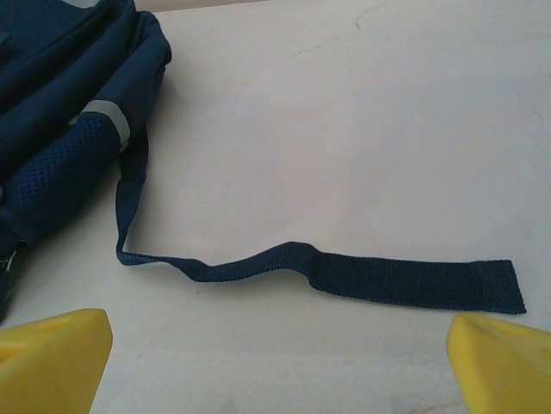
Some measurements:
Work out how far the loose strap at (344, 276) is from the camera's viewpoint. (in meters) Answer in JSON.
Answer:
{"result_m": 0.167}
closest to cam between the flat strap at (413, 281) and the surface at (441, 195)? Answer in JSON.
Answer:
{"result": "flat strap at (413, 281)"}
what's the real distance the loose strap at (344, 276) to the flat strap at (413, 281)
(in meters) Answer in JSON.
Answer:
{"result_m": 0.032}
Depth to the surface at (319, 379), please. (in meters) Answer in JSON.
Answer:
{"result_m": 0.142}
